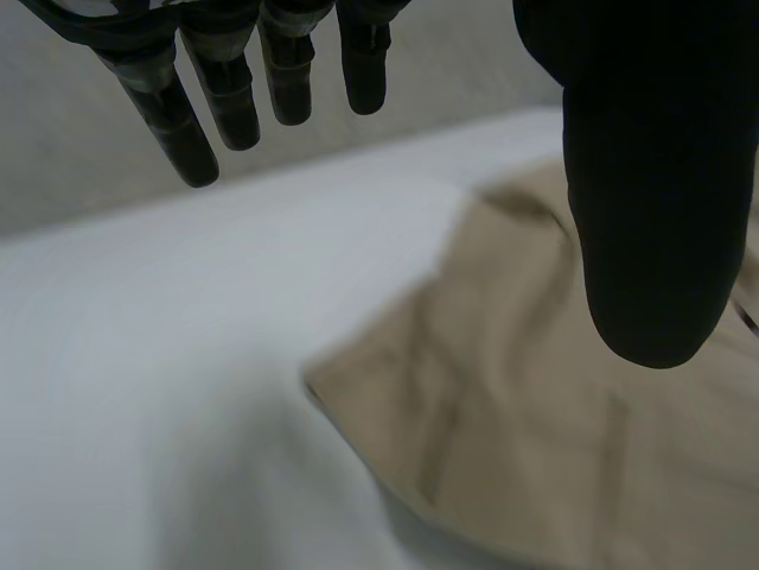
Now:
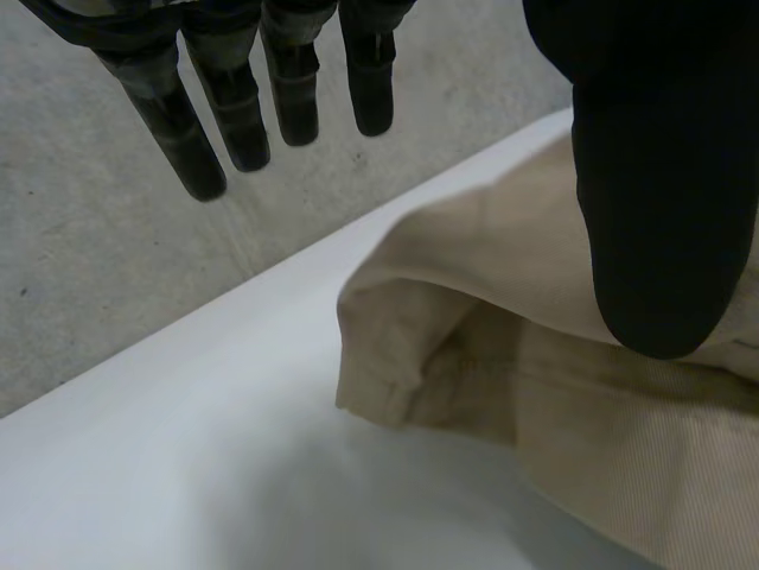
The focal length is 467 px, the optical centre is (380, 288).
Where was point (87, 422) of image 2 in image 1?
[64, 254]
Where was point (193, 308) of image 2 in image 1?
[167, 185]
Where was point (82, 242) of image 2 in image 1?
[84, 107]
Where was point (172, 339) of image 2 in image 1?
[143, 207]
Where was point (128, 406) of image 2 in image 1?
[97, 252]
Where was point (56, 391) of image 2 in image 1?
[43, 220]
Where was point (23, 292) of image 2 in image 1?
[29, 135]
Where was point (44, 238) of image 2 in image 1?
[53, 95]
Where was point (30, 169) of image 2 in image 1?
[50, 33]
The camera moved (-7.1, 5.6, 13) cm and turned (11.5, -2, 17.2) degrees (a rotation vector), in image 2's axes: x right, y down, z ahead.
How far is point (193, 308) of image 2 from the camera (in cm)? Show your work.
Match in image 1: (167, 185)
Lens distortion: small
Corrected for the turn = (167, 185) rotated by (-11.5, 2, -17.2) degrees = (182, 343)
Disparity in y = 343 - 308 = 35 px
Pixels from centre = 343 - 288 = 55 px
Depth = (focal length * move down - pixels from centre * move ahead) / disparity = (467 * 5.6 - 55 * 13) / 35 = (2615.2 - 715) / 35 = 1900.2 / 35 = 54.3 cm
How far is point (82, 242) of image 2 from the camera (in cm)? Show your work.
Match in image 1: (84, 107)
Lens distortion: small
Corrected for the turn = (84, 107) rotated by (-11.5, 2, -17.2) degrees = (92, 295)
Disparity in y = 295 - 242 = 53 px
Pixels from centre = 295 - 288 = 7 px
Depth = (focal length * move down - pixels from centre * move ahead) / disparity = (467 * 5.6 - 7 * 13) / 53 = (2615.2 - 91) / 53 = 2524.2 / 53 = 47.6 cm
